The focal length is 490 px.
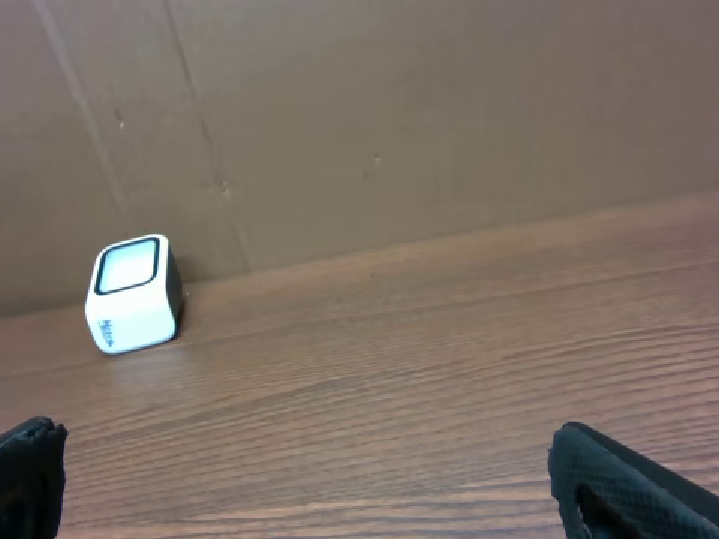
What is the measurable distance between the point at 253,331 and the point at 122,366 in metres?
0.14

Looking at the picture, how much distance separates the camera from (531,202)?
24.49 inches

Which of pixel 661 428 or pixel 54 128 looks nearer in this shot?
pixel 661 428

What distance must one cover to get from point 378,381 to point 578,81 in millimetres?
409

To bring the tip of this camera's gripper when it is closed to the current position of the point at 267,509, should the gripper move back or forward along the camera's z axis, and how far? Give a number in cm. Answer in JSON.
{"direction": "forward", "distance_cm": 21.0}

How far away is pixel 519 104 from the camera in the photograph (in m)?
0.57

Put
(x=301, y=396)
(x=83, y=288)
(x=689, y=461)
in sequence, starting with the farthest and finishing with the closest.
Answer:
(x=83, y=288) > (x=301, y=396) > (x=689, y=461)

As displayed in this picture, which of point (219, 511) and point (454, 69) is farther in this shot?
point (454, 69)

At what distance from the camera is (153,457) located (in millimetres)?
364

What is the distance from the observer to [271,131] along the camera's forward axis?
576 mm

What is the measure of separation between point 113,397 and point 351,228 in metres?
0.34

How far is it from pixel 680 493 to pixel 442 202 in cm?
56.5

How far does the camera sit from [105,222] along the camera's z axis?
0.62m

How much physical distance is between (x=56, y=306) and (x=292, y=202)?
15.37 inches

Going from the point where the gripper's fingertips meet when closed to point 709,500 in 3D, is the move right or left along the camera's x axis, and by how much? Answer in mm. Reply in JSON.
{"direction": "right", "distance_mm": 55}

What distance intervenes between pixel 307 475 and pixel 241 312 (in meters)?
0.26

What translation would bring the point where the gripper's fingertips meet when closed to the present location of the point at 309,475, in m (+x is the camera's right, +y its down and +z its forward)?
(-0.026, 0.105, 0.231)

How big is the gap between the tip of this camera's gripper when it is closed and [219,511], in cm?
26.1

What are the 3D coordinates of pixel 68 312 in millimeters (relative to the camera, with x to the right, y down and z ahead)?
(-410, 60, 649)

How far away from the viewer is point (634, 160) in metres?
0.60

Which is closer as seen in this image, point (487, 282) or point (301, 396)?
point (301, 396)

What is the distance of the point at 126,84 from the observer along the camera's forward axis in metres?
0.55

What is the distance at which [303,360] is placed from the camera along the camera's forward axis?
44.6 cm

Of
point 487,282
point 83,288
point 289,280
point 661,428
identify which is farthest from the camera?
point 83,288

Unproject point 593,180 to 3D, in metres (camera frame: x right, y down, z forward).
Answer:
(0.282, -0.108, 0.610)

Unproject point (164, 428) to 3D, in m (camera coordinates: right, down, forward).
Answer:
(-0.163, 0.133, 0.391)

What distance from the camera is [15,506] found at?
7.6cm
